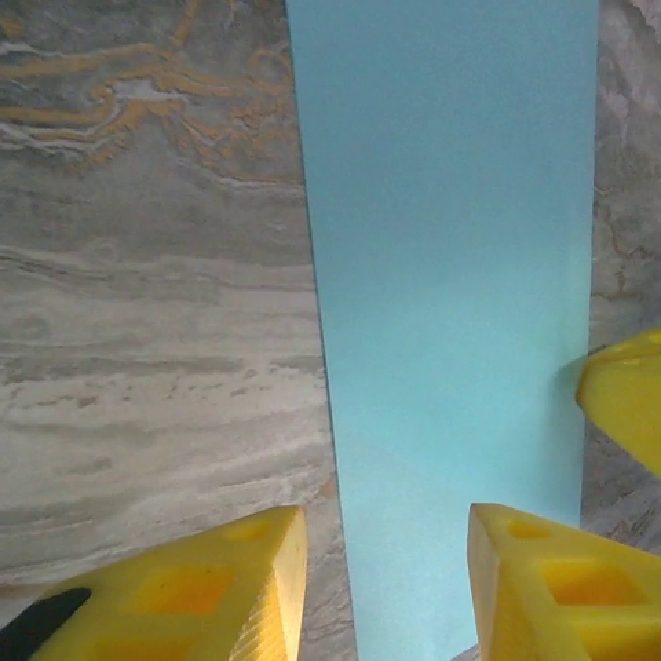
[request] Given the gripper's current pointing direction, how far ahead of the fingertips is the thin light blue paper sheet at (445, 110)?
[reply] 0.070 metres
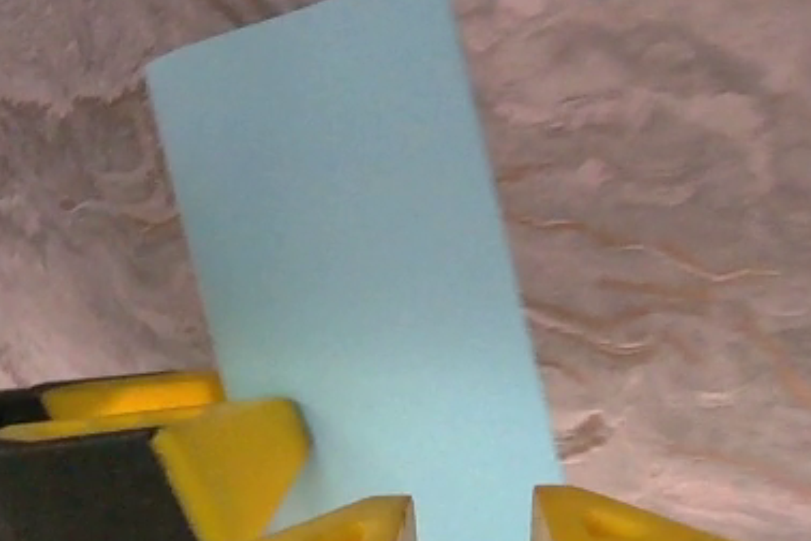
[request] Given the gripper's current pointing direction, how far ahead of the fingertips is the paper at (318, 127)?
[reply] 0.122 metres
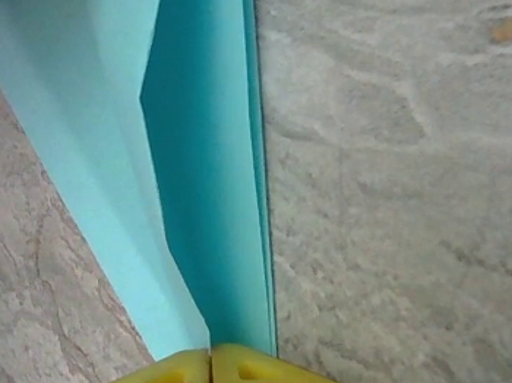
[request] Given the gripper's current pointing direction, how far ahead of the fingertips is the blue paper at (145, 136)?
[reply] 0.025 metres
